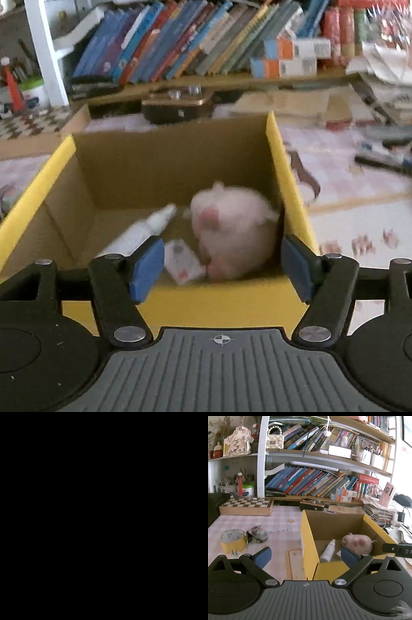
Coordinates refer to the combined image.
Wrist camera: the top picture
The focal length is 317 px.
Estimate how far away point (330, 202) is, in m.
0.380
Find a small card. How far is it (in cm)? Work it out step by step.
Position in the image: (183, 265)
Endpoints: (167, 272), (195, 253)
Span in the image = sqrt((195 - 167)**2 + (272 - 253)**2) = 34 px
True span ~ 3.4 cm
Depth = focal length * true span / span in the image = 317 * 3.4 / 34 = 31.7 cm
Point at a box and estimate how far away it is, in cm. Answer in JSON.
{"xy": [24, 208], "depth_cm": 24.3}
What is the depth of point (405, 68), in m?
0.526
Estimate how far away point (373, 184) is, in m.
0.397
